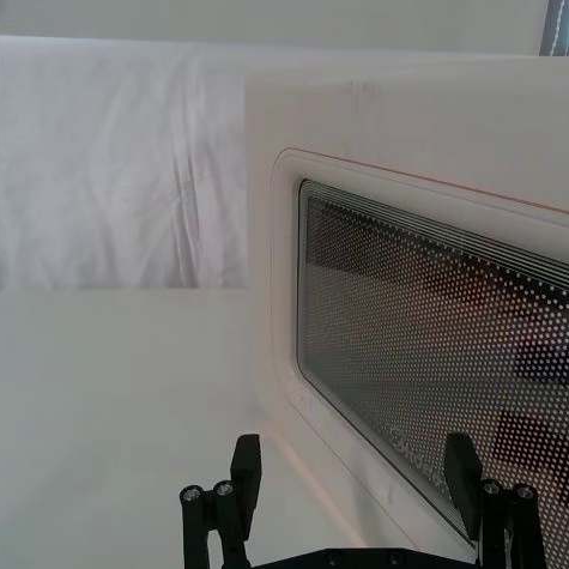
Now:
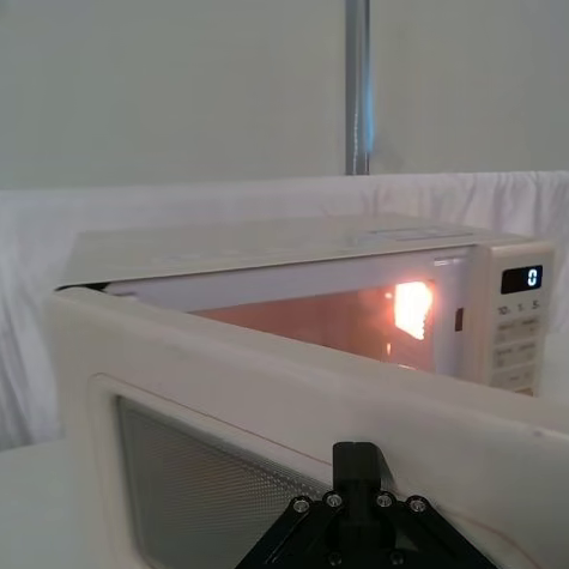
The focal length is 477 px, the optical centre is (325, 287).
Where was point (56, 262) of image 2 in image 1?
[236, 119]
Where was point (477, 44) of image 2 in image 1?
out of view
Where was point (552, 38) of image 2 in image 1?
out of view
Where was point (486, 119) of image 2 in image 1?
out of view
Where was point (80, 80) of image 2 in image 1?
out of view
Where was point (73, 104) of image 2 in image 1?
out of view
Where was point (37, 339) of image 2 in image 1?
[212, 194]
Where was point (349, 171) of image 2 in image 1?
hidden
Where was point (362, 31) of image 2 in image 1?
out of view
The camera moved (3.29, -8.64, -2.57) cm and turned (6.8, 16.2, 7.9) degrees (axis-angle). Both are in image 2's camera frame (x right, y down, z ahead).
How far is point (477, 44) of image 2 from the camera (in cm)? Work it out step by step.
In image 1: out of view, so can't triangulate
Estimated depth ≈ 105.8 cm
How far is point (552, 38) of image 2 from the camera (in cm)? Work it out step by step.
In image 1: out of view, so can't triangulate
Estimated depth ≈ 112.7 cm
